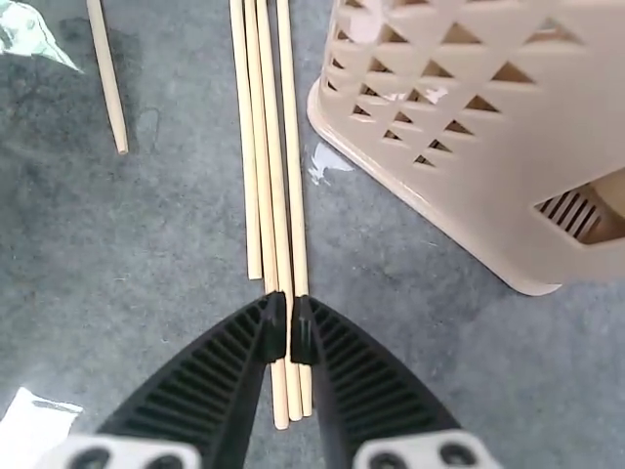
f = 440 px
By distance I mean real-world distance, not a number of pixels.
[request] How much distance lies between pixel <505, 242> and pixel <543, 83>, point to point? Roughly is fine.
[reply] 9cm
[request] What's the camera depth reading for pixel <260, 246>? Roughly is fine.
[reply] 19cm
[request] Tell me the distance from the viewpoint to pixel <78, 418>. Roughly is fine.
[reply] 17cm
